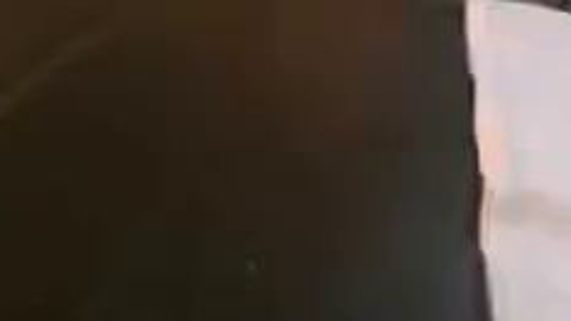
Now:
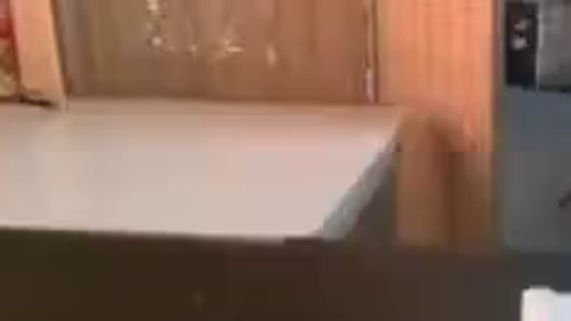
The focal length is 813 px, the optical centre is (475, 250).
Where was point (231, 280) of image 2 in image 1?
out of view
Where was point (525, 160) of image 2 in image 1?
out of view
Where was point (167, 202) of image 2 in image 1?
out of view
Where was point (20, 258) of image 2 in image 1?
out of view
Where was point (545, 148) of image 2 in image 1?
out of view
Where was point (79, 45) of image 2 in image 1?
out of view
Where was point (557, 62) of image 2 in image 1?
out of view
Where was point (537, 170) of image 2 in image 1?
out of view
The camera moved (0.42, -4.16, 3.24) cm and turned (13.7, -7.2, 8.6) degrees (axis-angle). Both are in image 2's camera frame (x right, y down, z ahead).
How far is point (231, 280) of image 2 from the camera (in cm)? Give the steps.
Same point in image 1: out of view, so can't triangulate
Estimated depth ~ 53.5 cm
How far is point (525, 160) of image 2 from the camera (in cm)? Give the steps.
Same point in image 1: out of view, so can't triangulate
Estimated depth ~ 430.7 cm
